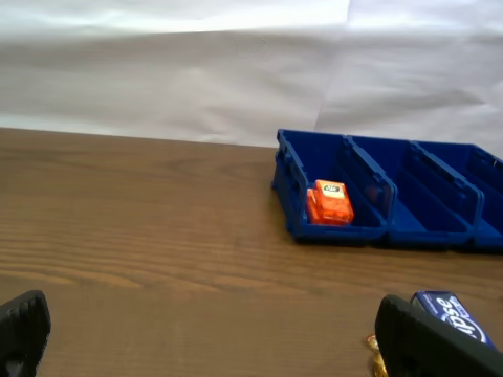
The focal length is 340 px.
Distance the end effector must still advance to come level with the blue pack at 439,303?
Roughly 16.4 centimetres.
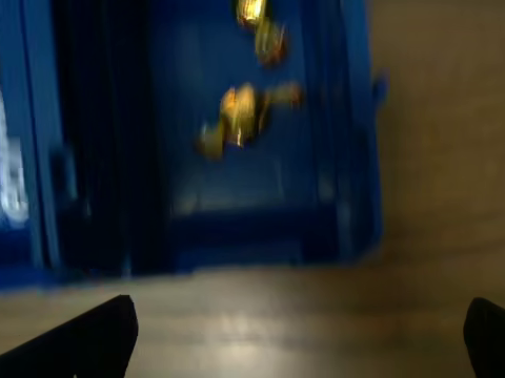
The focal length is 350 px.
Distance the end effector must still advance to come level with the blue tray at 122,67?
Roughly 7.6 centimetres.
